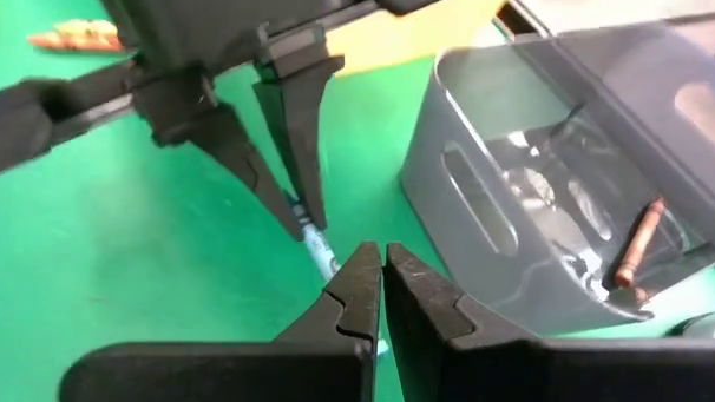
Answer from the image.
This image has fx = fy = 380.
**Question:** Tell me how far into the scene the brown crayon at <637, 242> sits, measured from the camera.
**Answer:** Approx. 24.1 cm.

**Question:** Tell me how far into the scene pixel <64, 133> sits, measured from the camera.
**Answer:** Approx. 12.2 cm.

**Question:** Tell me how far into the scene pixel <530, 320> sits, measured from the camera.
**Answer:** Approx. 16.5 cm.

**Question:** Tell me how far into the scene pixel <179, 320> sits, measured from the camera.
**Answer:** Approx. 17.4 cm.

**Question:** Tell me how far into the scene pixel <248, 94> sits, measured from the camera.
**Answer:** Approx. 25.5 cm.

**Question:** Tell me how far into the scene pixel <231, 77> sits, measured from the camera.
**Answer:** Approx. 26.0 cm.

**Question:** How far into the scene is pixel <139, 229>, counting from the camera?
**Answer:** Approx. 19.2 cm.

